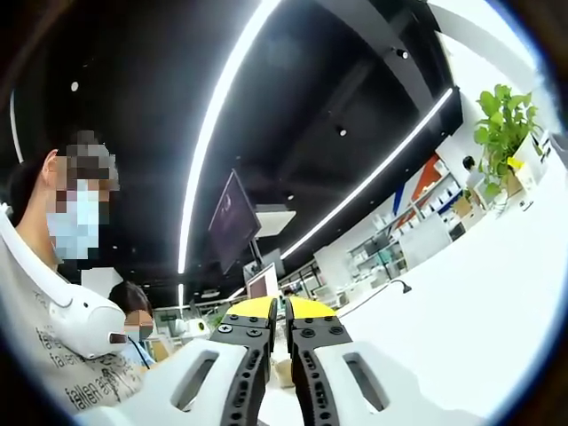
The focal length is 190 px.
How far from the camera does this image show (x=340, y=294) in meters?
3.473

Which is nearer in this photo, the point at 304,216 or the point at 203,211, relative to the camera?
the point at 203,211

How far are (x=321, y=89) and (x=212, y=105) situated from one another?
4.895ft

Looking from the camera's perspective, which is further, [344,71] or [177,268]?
[177,268]

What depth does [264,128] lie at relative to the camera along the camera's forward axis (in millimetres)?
2393

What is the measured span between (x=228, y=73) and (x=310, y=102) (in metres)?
1.347

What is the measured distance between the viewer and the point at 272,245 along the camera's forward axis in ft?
17.024

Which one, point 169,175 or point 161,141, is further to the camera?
point 169,175

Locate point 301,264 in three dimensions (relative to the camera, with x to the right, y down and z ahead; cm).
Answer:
(63.4, 168.8, 582.7)

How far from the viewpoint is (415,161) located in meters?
4.084

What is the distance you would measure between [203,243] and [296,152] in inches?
115.15

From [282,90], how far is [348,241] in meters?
4.634

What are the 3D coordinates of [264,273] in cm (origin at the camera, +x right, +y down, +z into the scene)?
(-9.0, 31.9, 93.4)

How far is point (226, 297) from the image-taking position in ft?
17.237

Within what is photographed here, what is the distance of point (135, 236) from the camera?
3051 mm

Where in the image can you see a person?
(28,288)

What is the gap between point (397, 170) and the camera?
4201mm

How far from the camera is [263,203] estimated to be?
12.137 feet
